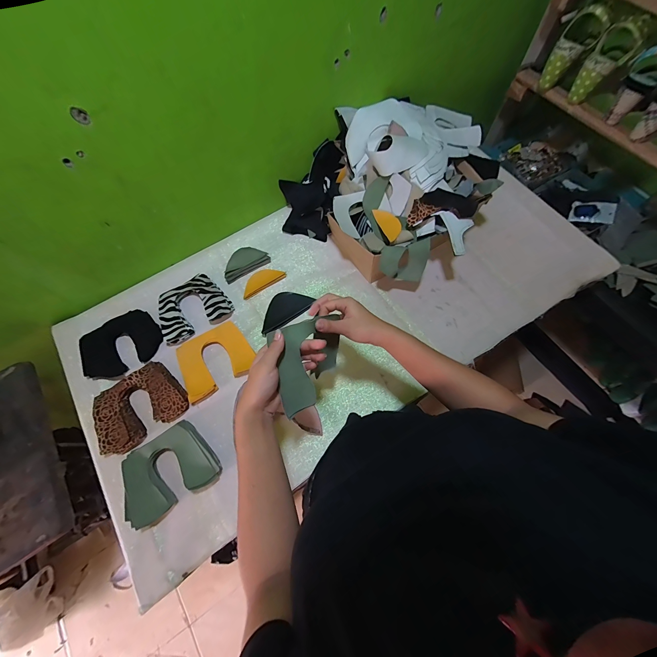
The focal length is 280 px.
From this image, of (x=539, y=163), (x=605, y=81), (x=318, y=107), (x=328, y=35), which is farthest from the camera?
(x=539, y=163)

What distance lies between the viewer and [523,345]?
4.512 feet

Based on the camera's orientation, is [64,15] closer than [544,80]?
Yes

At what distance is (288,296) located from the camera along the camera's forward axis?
0.666 m

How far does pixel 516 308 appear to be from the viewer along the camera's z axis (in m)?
0.654

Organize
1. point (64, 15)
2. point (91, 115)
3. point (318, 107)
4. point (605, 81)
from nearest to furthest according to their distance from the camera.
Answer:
point (64, 15) < point (91, 115) < point (318, 107) < point (605, 81)

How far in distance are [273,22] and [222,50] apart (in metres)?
0.108

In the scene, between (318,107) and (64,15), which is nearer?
(64,15)

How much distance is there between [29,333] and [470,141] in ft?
3.716

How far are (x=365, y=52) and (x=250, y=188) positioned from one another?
14.14 inches

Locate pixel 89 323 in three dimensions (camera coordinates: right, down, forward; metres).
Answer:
(-0.565, -0.013, 0.667)

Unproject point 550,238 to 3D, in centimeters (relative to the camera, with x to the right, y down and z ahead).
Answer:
(55.3, -22.5, 70.4)

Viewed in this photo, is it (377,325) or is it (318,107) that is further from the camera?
(318,107)

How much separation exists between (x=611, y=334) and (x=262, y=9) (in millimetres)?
1109

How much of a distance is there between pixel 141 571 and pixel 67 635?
1.133 meters

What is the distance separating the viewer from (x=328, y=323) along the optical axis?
40.6cm

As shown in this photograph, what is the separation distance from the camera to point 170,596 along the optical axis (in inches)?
42.64

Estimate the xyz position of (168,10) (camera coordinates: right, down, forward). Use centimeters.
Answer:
(-21.8, -43.5, 38.7)

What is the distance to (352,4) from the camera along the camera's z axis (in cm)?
50.5

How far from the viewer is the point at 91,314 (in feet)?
2.249

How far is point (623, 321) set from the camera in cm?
76.6

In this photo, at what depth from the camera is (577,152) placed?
39.83 inches

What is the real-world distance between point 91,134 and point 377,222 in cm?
52.3
